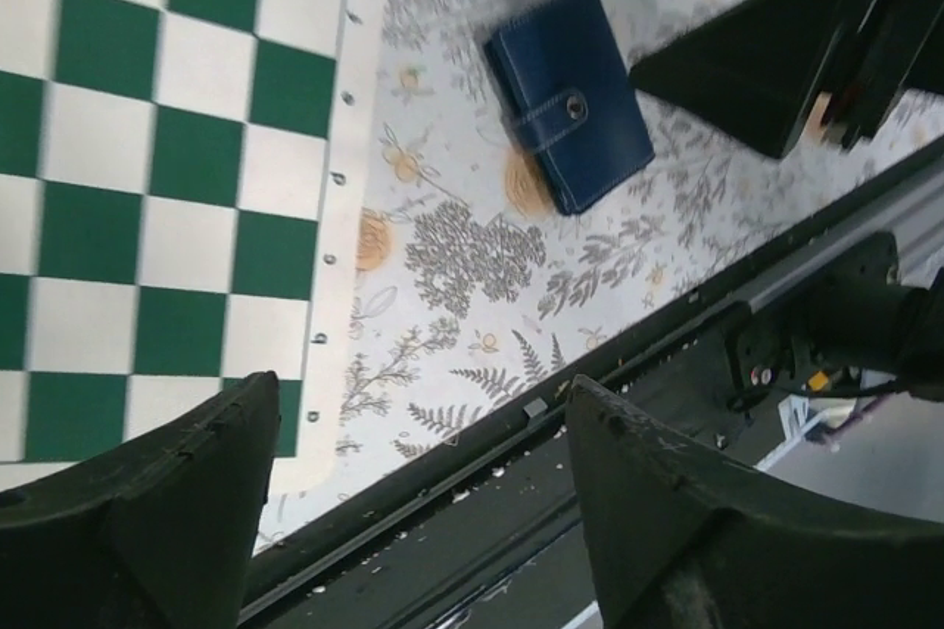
To set a cup down right next to the chessboard at (87, 108), which side of the image should it go on, left or right?

Left

If the camera were level and pointing due north, would the chessboard at (87, 108) be toward the east or west?

West

